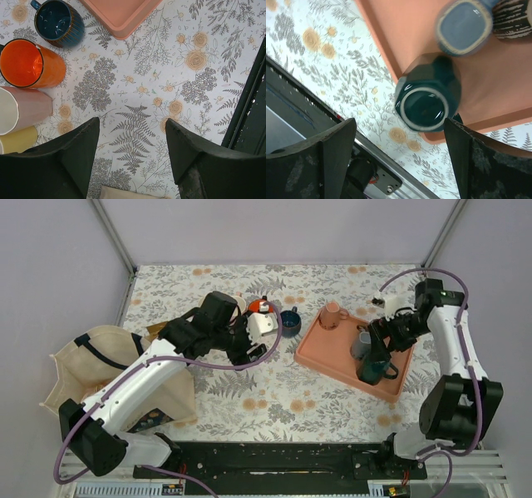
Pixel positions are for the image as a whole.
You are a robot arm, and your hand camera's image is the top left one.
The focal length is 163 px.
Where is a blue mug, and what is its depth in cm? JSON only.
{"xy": [58, 20], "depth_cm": 34.7}
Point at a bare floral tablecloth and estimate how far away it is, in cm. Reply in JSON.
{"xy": [194, 62], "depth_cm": 33.2}
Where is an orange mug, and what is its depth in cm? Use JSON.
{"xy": [29, 64], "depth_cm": 35.3}
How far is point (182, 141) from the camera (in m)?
0.099
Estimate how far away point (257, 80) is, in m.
0.320
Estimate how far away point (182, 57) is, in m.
0.335
